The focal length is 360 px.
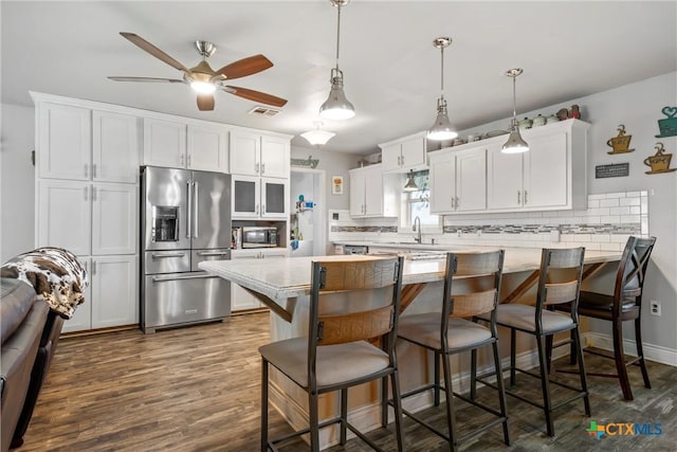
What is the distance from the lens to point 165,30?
2.43 m

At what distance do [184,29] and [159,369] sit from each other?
252 cm

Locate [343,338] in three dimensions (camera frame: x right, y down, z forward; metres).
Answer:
(0.02, 0.42, 1.36)

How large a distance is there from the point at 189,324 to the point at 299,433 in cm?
291

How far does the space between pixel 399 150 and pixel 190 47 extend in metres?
3.20

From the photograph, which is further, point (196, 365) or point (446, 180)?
point (446, 180)

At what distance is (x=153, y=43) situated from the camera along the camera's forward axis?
259cm

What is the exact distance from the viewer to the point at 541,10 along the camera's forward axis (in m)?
2.18

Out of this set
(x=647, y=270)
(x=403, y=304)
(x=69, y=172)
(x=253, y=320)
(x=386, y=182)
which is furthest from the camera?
(x=386, y=182)

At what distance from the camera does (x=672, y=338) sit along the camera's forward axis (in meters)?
3.02

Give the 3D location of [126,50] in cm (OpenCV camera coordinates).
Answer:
(-157, -130, 269)

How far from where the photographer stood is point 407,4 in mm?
2141

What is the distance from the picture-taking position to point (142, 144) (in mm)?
4078

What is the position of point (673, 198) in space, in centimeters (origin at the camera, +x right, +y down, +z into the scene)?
(274, -23, 298)

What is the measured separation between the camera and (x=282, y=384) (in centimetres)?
219

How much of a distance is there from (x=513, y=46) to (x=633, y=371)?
8.80ft

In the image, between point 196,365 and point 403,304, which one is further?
point 196,365

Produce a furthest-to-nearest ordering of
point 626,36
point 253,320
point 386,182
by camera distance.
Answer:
1. point 386,182
2. point 253,320
3. point 626,36

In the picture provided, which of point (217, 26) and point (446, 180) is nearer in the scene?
point (217, 26)

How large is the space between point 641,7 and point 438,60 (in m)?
1.22

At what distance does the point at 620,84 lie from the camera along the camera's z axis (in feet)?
10.7

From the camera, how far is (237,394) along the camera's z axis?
2.46 meters

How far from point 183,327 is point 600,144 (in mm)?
4719
